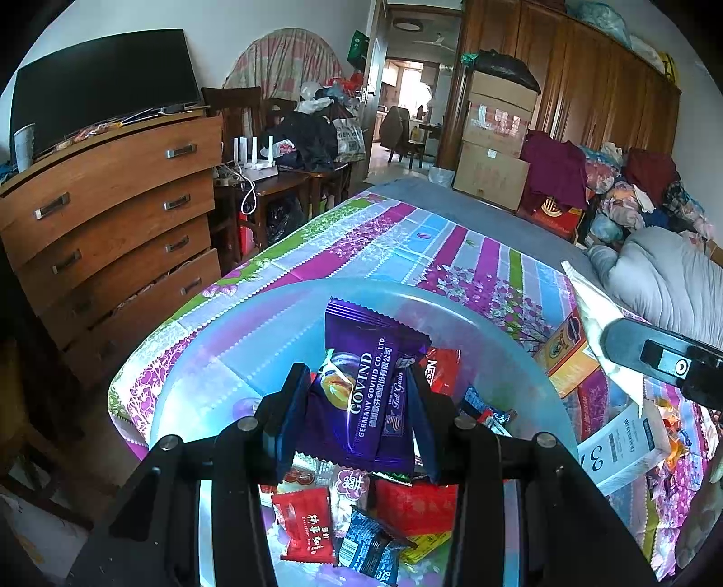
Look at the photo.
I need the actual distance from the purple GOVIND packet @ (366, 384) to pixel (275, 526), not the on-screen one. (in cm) 20.1 centimeters.
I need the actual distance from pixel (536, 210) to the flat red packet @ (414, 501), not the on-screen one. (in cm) 177.1 centimeters.
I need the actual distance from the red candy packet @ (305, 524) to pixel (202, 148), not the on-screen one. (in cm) 96.9 centimeters.
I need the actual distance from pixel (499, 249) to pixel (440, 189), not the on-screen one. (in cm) 53.6 centimeters.
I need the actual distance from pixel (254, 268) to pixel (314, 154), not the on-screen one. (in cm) 124.5 centimeters.
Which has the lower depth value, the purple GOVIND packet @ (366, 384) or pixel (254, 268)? The purple GOVIND packet @ (366, 384).
